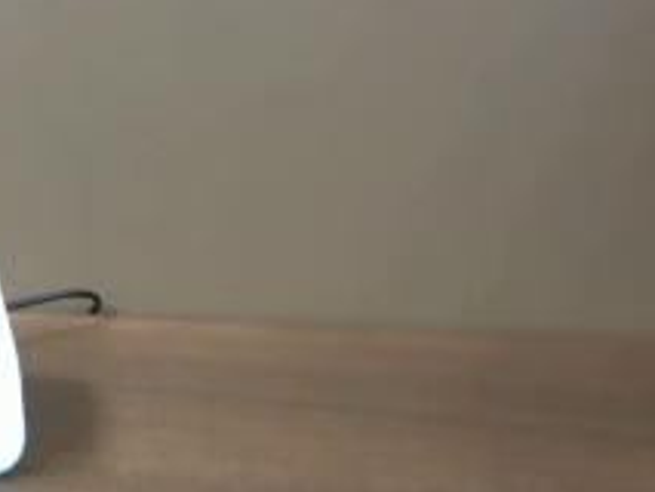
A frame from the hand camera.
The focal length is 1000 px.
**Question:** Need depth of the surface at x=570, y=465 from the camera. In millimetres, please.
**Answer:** About 517 mm from the camera.

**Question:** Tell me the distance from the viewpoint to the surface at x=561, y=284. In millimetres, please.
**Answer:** The camera is 650 mm from the surface at x=561, y=284.

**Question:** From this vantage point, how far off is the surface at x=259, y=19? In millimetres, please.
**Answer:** Approximately 581 mm.

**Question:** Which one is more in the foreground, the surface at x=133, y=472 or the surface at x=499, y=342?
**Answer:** The surface at x=133, y=472 is nearer.

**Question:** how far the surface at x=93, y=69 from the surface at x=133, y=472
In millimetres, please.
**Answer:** Around 246 mm, point to point.

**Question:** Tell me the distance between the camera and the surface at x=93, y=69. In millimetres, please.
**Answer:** Approximately 585 mm.

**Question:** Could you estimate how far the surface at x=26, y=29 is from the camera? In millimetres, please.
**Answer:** 575 mm, roughly.

